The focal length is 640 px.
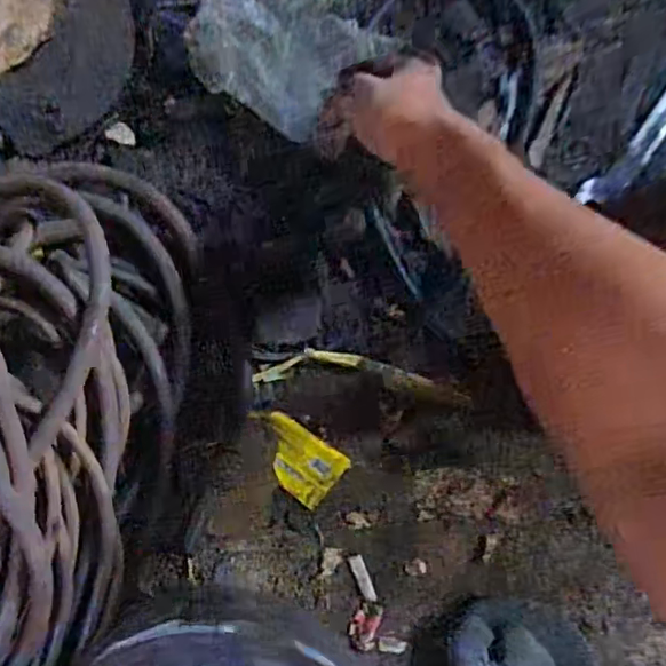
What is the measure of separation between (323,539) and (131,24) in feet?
1.674

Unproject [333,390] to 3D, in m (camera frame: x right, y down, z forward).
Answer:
(-0.003, 0.057, 0.594)

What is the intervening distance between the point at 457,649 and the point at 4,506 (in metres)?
0.397

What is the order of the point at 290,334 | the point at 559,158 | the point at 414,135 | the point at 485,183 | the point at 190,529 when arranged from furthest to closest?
1. the point at 559,158
2. the point at 290,334
3. the point at 190,529
4. the point at 414,135
5. the point at 485,183

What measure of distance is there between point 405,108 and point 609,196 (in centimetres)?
28.8

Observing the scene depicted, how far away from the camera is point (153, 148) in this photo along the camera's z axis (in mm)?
636

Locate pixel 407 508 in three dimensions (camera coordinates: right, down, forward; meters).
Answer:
(0.065, 0.162, 0.583)

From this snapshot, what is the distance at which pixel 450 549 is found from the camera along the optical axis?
0.576m

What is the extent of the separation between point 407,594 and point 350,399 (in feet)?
0.594

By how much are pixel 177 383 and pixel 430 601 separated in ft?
0.966

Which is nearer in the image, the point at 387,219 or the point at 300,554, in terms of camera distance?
the point at 300,554

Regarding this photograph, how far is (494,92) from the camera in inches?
26.81

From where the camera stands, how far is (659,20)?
0.715 meters

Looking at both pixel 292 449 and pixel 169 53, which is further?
pixel 169 53

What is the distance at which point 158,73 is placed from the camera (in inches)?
25.38

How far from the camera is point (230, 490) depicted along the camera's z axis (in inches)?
21.77

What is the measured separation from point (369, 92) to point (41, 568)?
15.17 inches

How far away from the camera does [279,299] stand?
0.601 metres

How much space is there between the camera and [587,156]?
0.676 m

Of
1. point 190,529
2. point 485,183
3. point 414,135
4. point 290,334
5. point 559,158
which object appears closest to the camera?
point 485,183

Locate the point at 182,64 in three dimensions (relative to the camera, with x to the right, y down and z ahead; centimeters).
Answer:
(-14.6, -23.6, 64.5)

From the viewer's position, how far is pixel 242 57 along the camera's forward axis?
0.623 m
